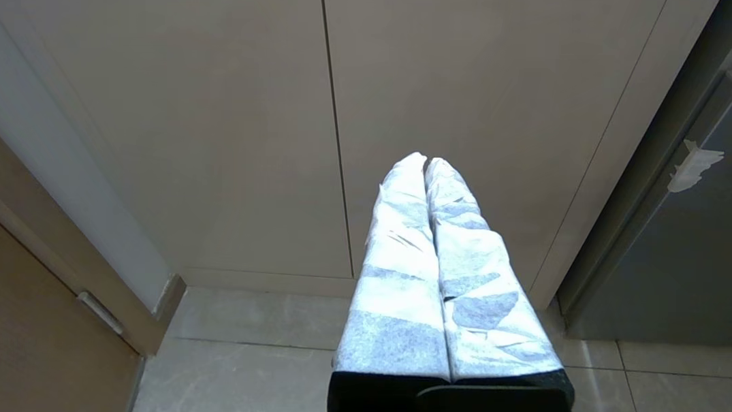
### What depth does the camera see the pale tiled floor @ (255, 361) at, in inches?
44.5 inches

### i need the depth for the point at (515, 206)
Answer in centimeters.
88.8 centimeters

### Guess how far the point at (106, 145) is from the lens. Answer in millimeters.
859 millimeters

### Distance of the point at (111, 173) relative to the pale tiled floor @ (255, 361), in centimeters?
55.1 centimeters

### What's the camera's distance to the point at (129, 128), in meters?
0.821 meters

